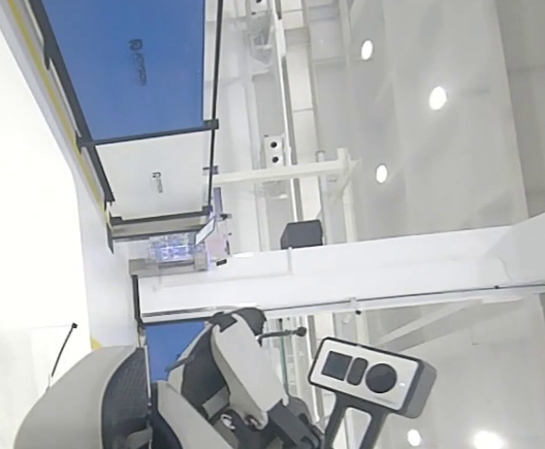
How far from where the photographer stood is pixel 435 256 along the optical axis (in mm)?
2842

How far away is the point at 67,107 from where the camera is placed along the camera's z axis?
7.466 ft

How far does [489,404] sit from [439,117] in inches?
70.63

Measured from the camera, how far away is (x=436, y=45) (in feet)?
12.132

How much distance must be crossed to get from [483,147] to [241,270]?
149.8 centimetres

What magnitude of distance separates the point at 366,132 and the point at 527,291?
6.610 feet

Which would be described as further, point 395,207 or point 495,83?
point 395,207

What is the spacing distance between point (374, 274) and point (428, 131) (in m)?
1.283

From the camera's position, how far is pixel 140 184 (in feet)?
9.389

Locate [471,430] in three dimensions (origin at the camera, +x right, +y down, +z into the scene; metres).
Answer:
(1.288, 1.302, 3.284)

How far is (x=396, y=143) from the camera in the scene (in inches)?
160.90

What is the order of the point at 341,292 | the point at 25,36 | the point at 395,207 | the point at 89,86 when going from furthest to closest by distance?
the point at 395,207, the point at 341,292, the point at 89,86, the point at 25,36

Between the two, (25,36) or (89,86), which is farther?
(89,86)

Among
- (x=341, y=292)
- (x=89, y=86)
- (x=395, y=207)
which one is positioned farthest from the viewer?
(x=395, y=207)

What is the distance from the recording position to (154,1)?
1.845 metres

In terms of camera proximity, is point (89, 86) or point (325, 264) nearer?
point (89, 86)

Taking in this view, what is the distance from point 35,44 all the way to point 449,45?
2536 mm

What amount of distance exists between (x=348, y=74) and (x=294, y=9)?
2.754 ft

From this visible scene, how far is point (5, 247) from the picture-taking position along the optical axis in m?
0.406

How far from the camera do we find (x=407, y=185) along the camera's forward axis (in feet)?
12.928

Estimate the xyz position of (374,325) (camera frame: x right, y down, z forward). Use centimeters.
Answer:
(84.6, 83.2, 432.6)

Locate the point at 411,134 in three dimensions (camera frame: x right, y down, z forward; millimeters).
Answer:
(898, -564, 3911)

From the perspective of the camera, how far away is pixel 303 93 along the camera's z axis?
5.009 metres
